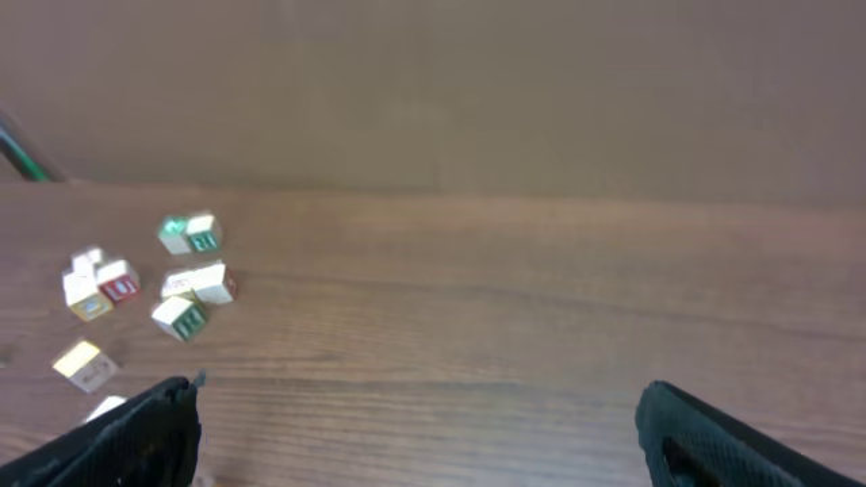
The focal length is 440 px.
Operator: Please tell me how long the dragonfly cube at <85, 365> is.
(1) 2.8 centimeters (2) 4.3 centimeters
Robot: 2
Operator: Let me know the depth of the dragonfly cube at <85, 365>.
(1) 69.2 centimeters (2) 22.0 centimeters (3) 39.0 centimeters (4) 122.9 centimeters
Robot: 3
